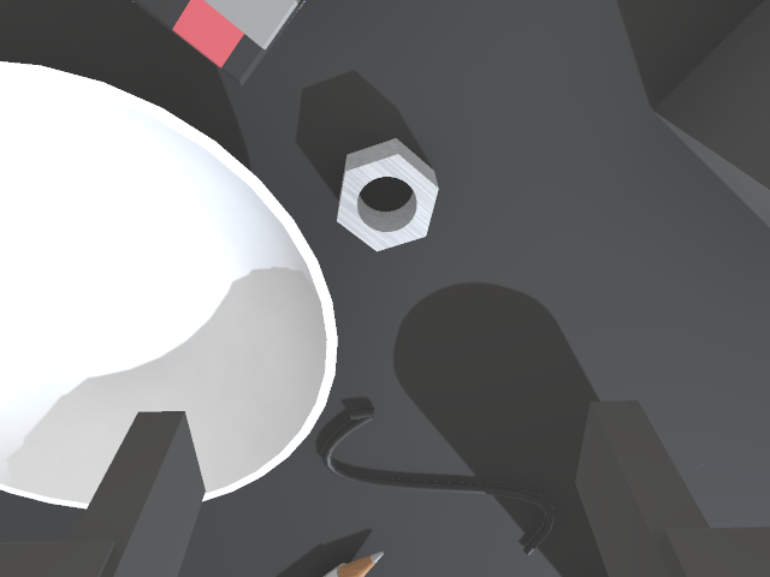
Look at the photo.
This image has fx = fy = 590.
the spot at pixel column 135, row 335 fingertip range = 4.6 inches
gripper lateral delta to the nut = right by 0.1 inches
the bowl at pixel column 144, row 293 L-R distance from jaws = left by 3.0 inches
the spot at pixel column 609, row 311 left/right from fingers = right by 3.0 inches
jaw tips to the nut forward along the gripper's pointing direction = 2.9 inches
